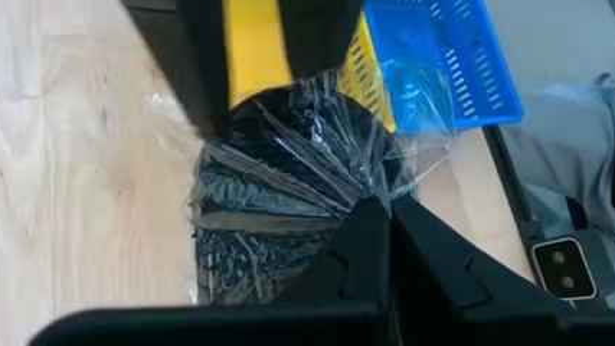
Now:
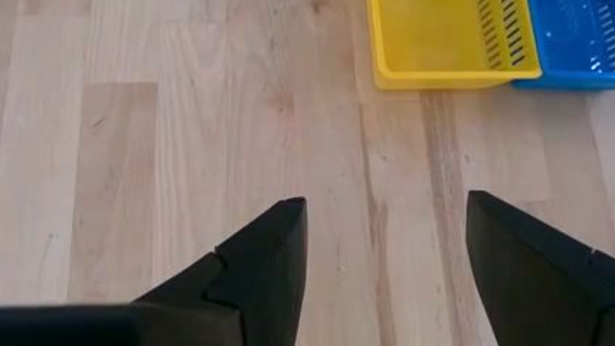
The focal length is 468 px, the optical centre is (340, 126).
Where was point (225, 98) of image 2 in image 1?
[46, 188]
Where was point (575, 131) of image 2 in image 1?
[436, 176]
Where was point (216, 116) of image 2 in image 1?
[35, 211]
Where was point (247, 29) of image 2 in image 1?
[71, 103]
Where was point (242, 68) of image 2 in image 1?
[67, 149]
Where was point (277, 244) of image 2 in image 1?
on the gripper
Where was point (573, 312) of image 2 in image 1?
on the gripper
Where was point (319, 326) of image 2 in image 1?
out of view
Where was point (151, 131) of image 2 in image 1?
out of view
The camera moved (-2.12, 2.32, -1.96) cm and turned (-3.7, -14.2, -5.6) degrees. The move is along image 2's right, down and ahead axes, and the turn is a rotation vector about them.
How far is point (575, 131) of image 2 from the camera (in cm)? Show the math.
Same point in image 1: (436, 176)
Lens distortion: small
Without the rotation = (436, 176) rotated by (3.7, 14.2, 5.6) degrees = (561, 164)
Shift in y = 164 - 131 = 33 px
Pixels from centre = 164 - 126 = 38 px
Depth = (focal length * move down - pixels from centre * move ahead) / shift = (468 * 2.32 - 38 * (-1.96)) / 33 = (1085.76 - (-74.48)) / 33 = 1160.24 / 33 = 35.2 cm
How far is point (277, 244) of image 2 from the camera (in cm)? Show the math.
Same point in image 1: it moves with the camera, so can't triangulate
Depth by eye: about 7.8 cm
